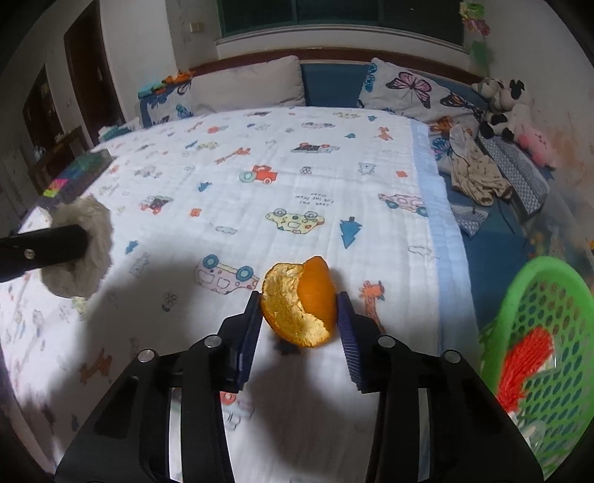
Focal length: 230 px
Tell me the distance from the camera to the point at (459,370). No need to be exact. Don't use digits. five centimetres
Depth comparison between the point at (400,203) and the point at (391,141): which is farther? the point at (391,141)
Which is the more faraway one, the point at (340,225) or the point at (279,286)? the point at (340,225)
Measure the straight-line distance from the point at (291,134) to the point at (340,225). No need to be exact. Don't use digits. twenty centimetres
